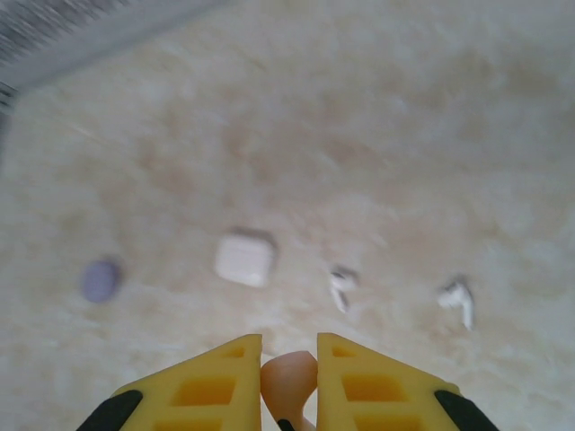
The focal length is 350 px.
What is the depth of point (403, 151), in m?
0.315
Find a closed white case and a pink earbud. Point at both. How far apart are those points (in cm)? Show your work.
Closed white case: at (244, 259), depth ≈ 33.0 cm
Pink earbud: at (289, 382), depth ≈ 9.0 cm
Offset across the image ≈ 4.1 cm
Depth offset = 33.0 - 9.0 = 24.0 cm
Distance = sqrt(offset across the image^2 + depth offset^2) = sqrt(4.1^2 + 24.0^2) = 24.3 cm
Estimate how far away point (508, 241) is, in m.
0.264
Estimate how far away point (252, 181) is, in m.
0.375
